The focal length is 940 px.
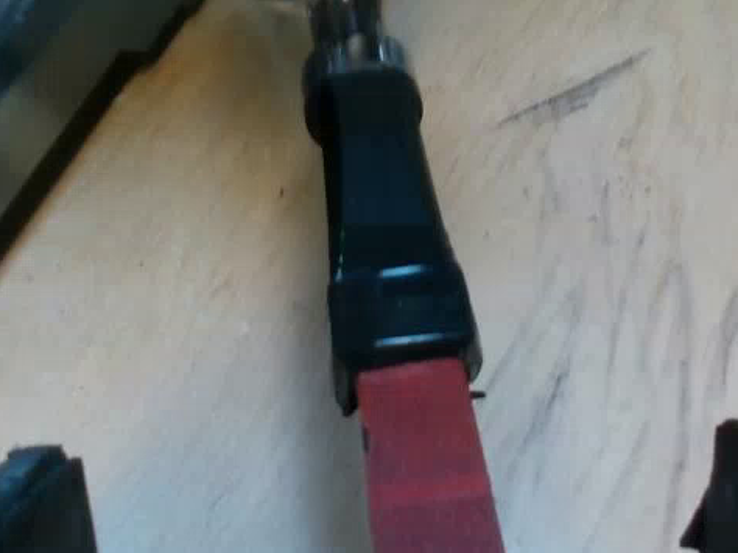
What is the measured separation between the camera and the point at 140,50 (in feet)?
1.125

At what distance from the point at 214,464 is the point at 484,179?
134 millimetres

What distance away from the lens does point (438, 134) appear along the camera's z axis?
0.342m

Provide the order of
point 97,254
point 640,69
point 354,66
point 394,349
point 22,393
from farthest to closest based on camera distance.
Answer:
point 640,69
point 97,254
point 22,393
point 354,66
point 394,349

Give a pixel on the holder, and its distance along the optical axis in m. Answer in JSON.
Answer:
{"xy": [358, 55], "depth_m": 0.201}

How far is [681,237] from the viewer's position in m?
0.313

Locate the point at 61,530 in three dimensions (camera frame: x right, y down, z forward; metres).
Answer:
(-0.032, 0.026, 0.098)

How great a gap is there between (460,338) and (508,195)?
17.8 centimetres

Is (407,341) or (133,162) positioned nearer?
(407,341)

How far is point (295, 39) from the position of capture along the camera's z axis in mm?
370

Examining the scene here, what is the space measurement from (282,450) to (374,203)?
0.422 feet

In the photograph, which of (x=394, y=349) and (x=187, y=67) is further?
(x=187, y=67)

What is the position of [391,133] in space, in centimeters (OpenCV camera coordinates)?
(0.4, -2.8, 18.5)

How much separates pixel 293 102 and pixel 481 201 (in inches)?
3.25

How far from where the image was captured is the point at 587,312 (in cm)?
30.0

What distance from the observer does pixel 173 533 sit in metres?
0.269

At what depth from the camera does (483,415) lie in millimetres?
283

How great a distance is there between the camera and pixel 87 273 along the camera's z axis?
316mm
